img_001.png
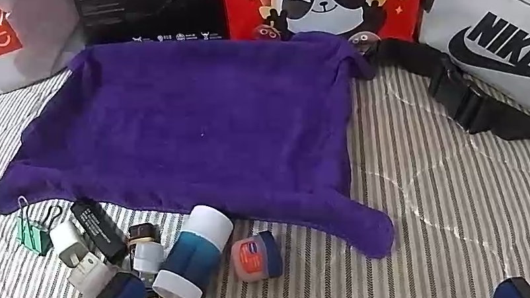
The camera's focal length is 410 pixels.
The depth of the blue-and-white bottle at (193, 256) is eleven inches.
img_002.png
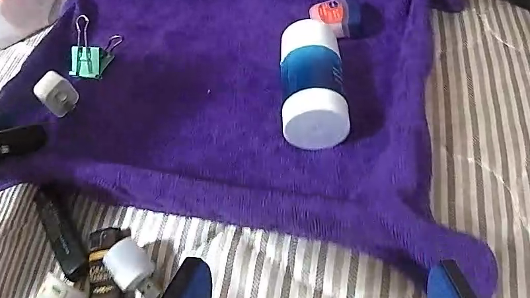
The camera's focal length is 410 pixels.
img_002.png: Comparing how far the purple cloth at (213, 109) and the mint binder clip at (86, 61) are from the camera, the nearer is the purple cloth.
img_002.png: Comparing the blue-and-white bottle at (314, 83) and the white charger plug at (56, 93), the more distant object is the white charger plug.
